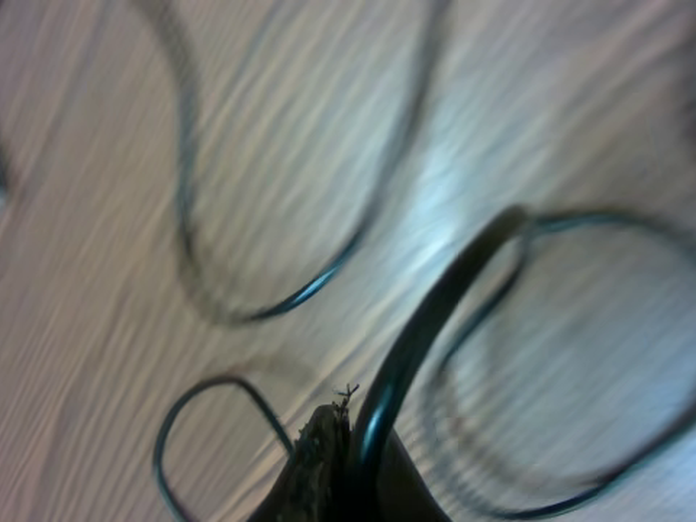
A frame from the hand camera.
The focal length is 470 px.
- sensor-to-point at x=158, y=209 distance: 0.254 m
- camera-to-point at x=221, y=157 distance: 0.235 m
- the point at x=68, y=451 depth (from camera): 0.314 m
